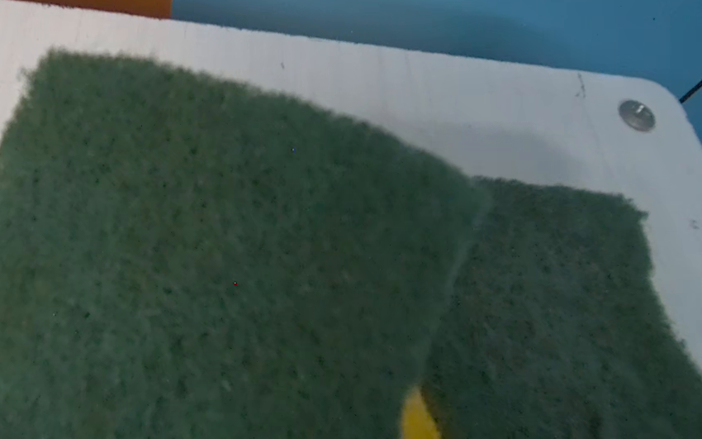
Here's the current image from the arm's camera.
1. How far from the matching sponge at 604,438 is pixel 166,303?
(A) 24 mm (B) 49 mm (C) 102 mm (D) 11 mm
C
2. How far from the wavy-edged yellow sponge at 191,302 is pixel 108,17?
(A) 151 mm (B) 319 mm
A
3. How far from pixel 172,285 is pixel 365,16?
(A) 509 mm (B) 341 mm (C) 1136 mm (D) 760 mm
B
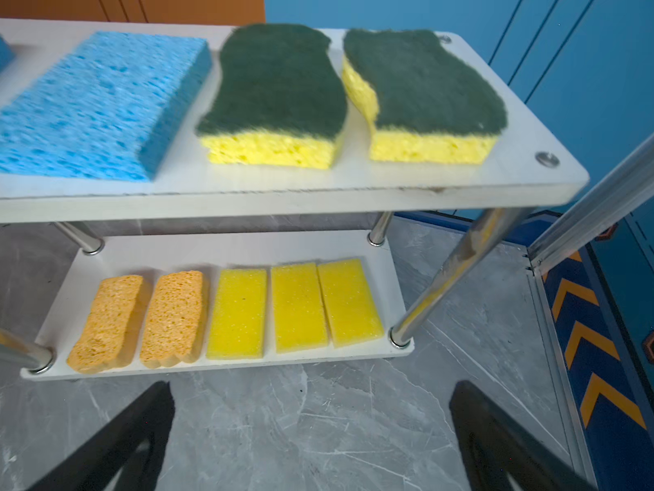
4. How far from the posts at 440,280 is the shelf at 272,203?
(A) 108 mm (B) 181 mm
B
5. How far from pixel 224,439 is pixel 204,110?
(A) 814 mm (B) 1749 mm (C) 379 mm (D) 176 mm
C
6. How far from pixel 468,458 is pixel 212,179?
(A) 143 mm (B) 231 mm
A
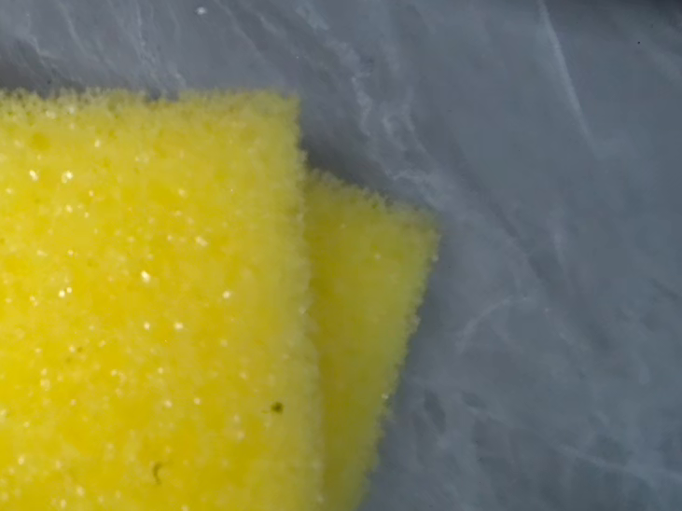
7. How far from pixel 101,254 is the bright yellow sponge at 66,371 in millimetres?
16 mm
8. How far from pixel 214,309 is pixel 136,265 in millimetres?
12 mm
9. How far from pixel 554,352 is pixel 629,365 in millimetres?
15 mm
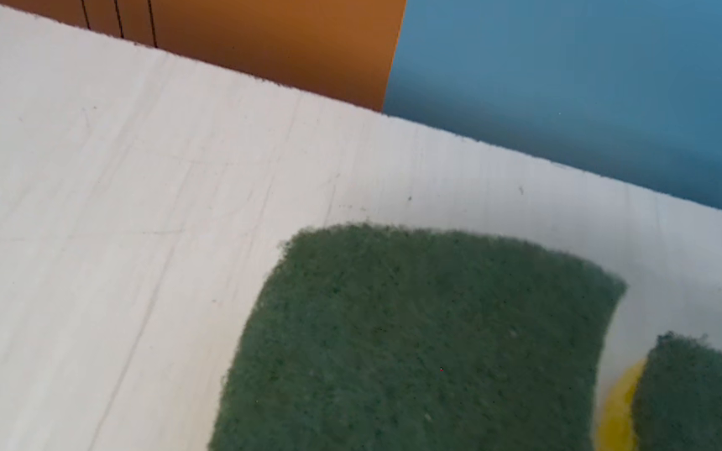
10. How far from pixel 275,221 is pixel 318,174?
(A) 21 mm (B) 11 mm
A
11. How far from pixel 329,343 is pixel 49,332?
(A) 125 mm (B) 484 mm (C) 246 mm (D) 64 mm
D
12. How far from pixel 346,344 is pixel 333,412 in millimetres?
14 mm
